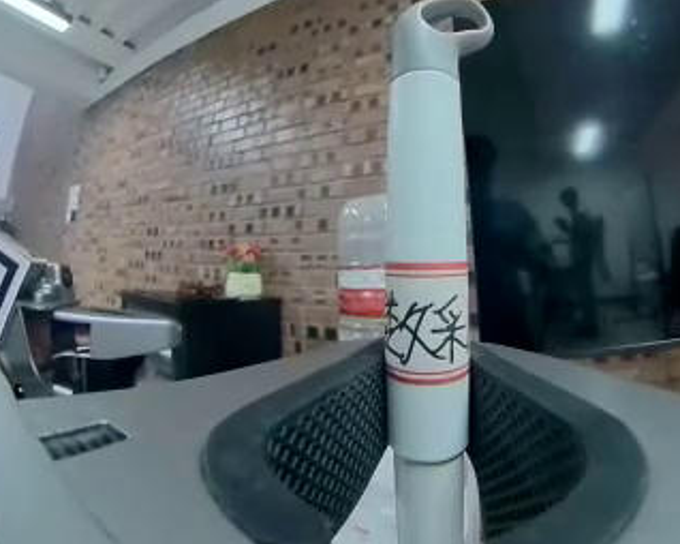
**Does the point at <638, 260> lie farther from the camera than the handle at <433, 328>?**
Yes.

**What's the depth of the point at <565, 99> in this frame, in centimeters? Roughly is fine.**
Approximately 40 cm.

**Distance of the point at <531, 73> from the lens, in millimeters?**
Approximately 429 mm.

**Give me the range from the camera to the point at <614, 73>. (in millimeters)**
Approximately 343 mm.

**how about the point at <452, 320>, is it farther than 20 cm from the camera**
No.

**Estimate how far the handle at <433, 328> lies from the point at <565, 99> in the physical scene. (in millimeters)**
Approximately 566 mm.

